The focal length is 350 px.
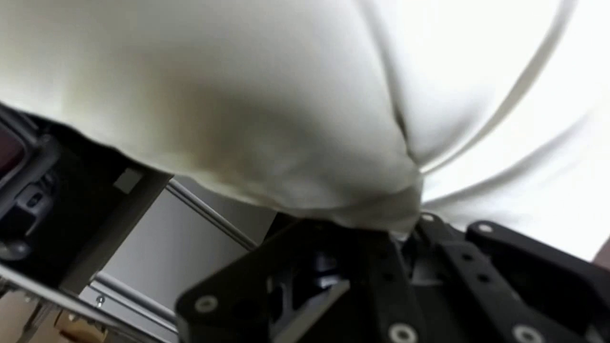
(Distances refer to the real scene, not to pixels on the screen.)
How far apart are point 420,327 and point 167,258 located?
44.44 inches

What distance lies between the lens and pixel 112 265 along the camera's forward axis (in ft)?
3.28

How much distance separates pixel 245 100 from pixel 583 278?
0.347 ft

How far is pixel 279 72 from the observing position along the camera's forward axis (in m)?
0.10

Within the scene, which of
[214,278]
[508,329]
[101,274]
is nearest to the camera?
[508,329]

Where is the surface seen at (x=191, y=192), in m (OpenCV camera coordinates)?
(-0.376, 0.065, 1.131)

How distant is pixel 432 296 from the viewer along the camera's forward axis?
9.1cm

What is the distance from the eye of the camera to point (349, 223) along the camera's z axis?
0.12 m

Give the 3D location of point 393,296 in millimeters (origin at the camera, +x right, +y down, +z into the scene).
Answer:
(20, 28, 80)

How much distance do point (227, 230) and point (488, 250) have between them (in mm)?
1131

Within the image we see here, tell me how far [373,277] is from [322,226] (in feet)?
0.11

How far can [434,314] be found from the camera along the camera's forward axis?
3.35 inches

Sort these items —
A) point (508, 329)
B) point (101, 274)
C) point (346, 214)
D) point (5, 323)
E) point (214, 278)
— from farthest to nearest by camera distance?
point (5, 323)
point (101, 274)
point (346, 214)
point (214, 278)
point (508, 329)

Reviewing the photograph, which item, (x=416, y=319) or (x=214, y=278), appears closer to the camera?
(x=416, y=319)

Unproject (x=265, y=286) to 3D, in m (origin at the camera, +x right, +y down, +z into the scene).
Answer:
(-0.011, 0.030, 0.093)

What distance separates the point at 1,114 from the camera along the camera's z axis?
0.93m

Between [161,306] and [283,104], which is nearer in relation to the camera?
[283,104]

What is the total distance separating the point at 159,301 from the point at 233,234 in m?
0.30

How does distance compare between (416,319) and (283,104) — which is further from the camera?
(283,104)

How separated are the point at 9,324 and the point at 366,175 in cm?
189.7

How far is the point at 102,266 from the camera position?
39.04 inches

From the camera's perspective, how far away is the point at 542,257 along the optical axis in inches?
4.11

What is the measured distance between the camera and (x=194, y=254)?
1.12 m
